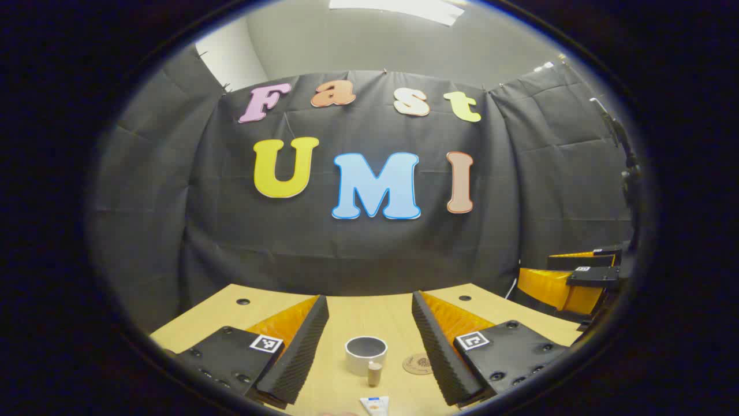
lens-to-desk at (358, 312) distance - 0.522 m.
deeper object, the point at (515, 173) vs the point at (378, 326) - The point at (515, 173).
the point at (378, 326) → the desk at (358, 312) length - 0.109 m.
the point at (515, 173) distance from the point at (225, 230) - 1.316 m.
